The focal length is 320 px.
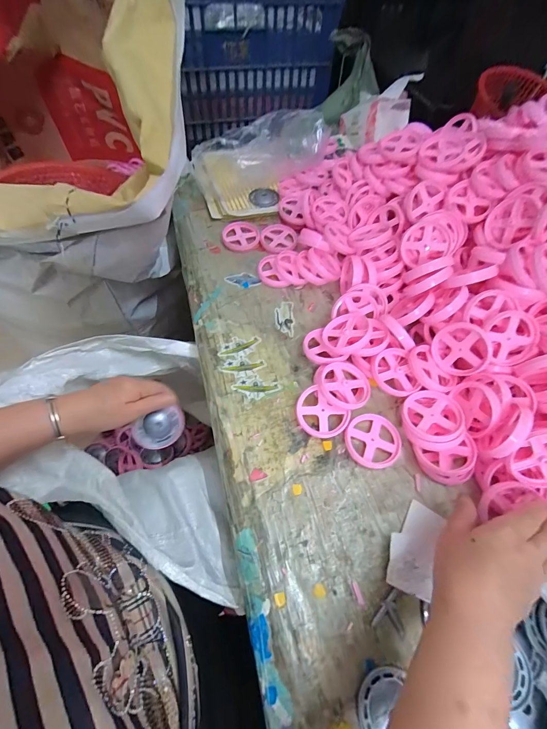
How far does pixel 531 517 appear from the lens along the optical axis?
0.279m

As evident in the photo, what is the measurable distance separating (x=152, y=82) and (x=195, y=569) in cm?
76.0

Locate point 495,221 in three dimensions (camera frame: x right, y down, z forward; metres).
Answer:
(0.308, -0.199, 0.440)

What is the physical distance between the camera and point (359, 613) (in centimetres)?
29.8

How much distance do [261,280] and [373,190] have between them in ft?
0.851

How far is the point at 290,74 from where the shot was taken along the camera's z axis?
1.063 m

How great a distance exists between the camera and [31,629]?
17.8cm

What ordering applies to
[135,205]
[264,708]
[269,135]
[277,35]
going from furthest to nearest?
[277,35]
[269,135]
[135,205]
[264,708]

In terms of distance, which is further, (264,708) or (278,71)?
(278,71)

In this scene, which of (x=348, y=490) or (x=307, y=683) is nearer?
(x=307, y=683)

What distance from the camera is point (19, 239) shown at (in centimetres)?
39.8

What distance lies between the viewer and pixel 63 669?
0.574 ft

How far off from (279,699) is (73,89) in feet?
4.157

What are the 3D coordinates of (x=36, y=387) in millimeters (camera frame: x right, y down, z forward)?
(-293, 28, 392)

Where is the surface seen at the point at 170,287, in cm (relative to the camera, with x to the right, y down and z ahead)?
(-22.7, -17.1, 69.9)

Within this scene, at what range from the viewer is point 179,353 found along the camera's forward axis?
18.90 inches

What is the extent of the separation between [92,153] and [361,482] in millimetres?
1227

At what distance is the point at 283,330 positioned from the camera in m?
0.469

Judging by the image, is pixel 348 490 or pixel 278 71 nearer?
pixel 348 490

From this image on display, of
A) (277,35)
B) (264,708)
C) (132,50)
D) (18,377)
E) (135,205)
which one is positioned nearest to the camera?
(264,708)

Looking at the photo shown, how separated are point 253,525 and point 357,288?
0.332m

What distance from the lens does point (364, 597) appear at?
30.5 cm

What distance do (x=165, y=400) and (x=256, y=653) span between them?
0.903ft
